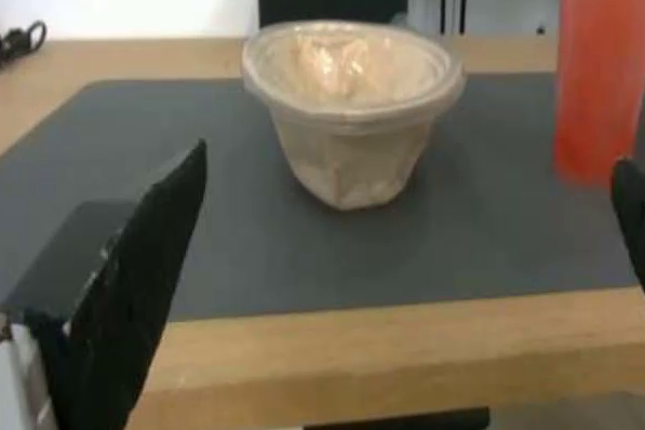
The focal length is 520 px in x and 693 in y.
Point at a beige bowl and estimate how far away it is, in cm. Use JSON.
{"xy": [368, 128], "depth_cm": 27.9}
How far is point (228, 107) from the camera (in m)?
0.515
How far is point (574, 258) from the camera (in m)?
0.300
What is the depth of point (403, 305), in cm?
26.7
